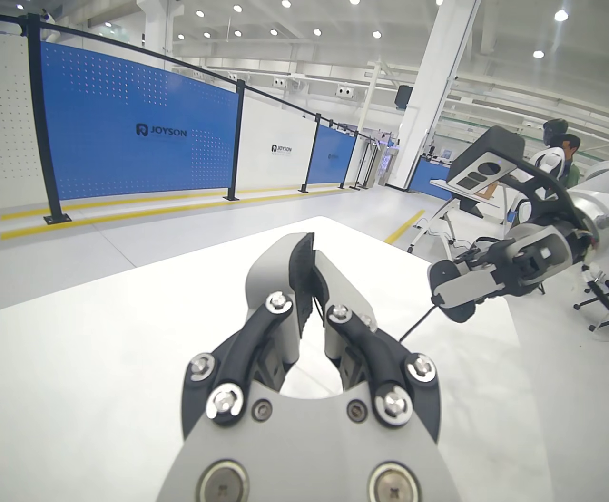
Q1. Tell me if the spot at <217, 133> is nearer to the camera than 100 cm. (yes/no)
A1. No

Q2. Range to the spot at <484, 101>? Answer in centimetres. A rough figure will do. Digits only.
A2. 427

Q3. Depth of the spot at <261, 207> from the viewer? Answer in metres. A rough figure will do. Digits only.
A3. 2.62

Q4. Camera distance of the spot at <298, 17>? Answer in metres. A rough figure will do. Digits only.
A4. 4.11

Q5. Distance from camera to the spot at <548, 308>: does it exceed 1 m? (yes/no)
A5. Yes

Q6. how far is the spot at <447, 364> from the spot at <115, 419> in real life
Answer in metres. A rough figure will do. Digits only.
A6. 0.39

